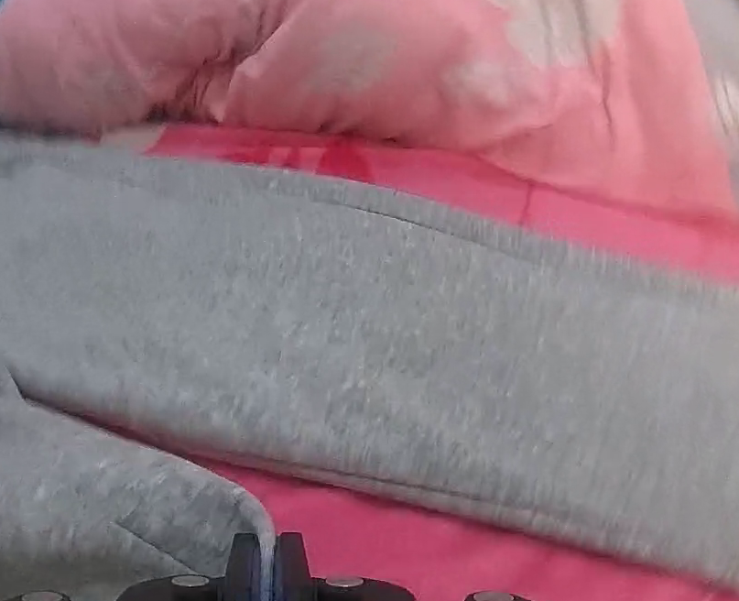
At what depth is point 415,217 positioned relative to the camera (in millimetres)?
357

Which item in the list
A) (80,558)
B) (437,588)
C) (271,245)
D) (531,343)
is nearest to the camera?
(80,558)

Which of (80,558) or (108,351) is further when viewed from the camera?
(108,351)

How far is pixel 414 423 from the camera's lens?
0.223 meters

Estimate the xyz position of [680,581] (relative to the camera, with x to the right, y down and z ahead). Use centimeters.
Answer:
(9.9, 8.1, 18.3)

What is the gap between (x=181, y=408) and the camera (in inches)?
8.48

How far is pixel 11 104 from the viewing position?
450 millimetres

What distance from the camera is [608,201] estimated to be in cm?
40.5

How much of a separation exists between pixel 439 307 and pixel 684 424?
0.114m

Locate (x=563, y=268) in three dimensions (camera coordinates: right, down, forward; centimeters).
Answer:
(9.6, -1.7, 33.0)

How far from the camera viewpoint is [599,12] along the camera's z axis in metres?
0.380

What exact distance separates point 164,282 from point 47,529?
6.32 inches

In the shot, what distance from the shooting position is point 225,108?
0.463 m

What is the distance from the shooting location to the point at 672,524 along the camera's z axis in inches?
7.79

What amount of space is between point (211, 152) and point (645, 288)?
274 millimetres

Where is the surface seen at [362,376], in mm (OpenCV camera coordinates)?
(-3, 27, 243)

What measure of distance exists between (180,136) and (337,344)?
0.250 meters

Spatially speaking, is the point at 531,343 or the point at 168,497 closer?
the point at 168,497

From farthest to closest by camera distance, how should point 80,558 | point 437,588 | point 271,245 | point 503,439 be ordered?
point 271,245
point 503,439
point 437,588
point 80,558

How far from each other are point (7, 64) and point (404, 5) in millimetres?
281

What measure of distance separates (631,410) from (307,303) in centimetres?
13.9

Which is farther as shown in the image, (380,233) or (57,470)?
(380,233)

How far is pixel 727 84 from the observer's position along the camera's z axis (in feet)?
1.184
